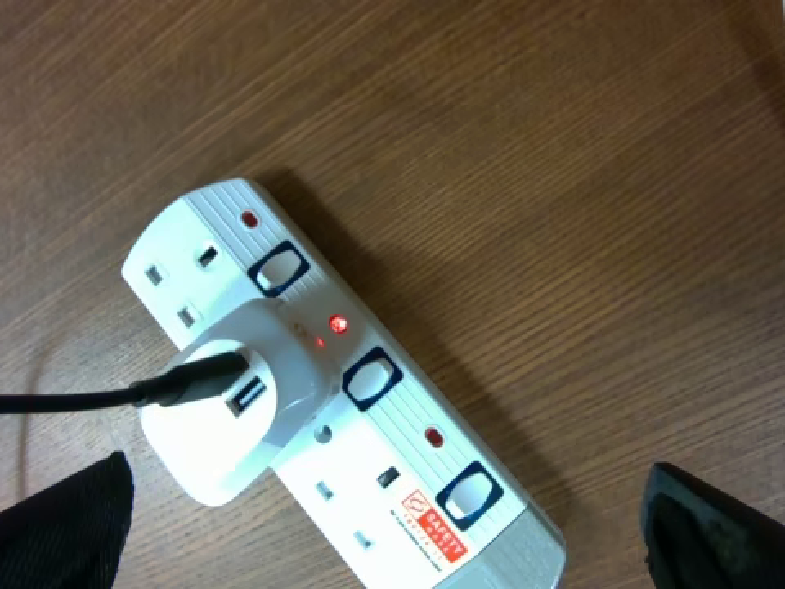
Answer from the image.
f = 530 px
Prompt: How far is the white power strip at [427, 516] displaced vertically from the end effector's aim, in the end effector frame? (Unit: centimeters) Answer in JSON. Positive means down.
Response: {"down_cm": 7.9}

Prompt: If the gripper were to line up with the white power strip, would it shift left or right? Answer in JSON.
Response: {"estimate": "right"}

Prompt: The red light at [339, 324]: still ahead of the fingertips after they advance 20 centimetres in the direction they face? Answer in JSON.
Response: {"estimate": false}

Prompt: How far is it, along the gripper's heading, from the fingertips to the white power strip? (Unit: centimeters) Answer in JSON.
Response: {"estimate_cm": 6.7}

Prompt: Does the red light at [339, 324] lie left or right of the jaws? Answer in JSON.
Response: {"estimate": "left"}

